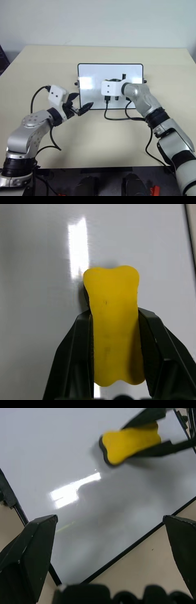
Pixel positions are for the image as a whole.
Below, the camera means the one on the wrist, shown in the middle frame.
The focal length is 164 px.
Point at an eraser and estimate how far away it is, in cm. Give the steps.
Position in the image: (112, 321)
Endpoints: (110, 268), (117, 380)
Apparent size = √((117 - 110)² + (380 - 268)²) = 112 px
Actual size ≈ 6.0 cm
Distance = focal length × actual size / apparent size = 164 × 6.0 / 112 = 8.8 cm
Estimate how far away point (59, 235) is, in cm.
12.1
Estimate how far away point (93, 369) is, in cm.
7.5
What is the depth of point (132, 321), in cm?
8.7
